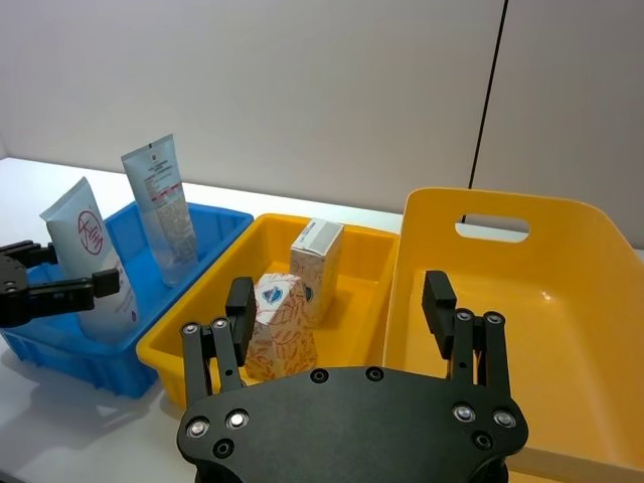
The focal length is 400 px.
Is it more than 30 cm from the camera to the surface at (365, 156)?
Yes.

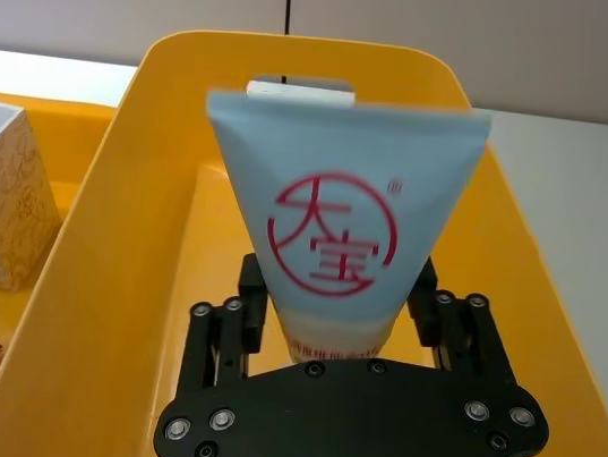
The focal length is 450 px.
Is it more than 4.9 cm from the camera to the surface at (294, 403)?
Yes.

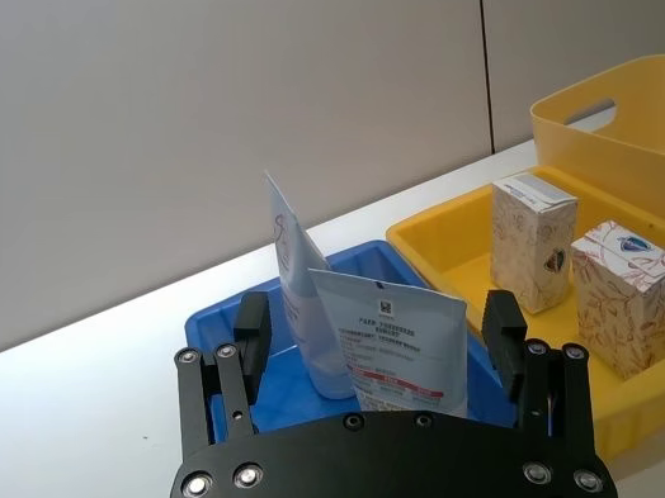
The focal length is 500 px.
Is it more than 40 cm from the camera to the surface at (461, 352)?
No.

